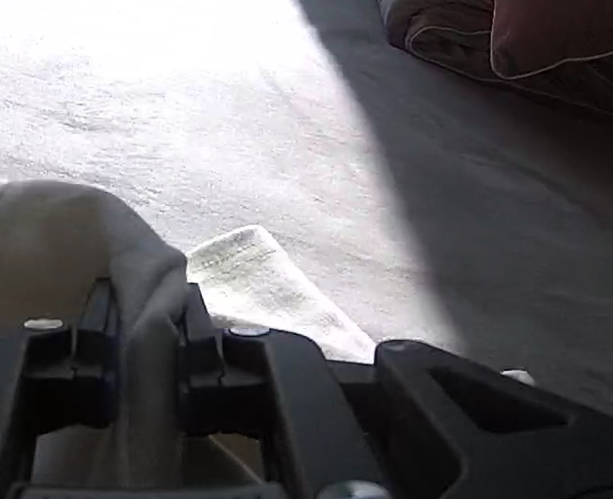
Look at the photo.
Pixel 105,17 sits 48 cm from the camera.
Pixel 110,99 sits 36 cm from the camera.
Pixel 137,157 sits 32 cm from the camera.
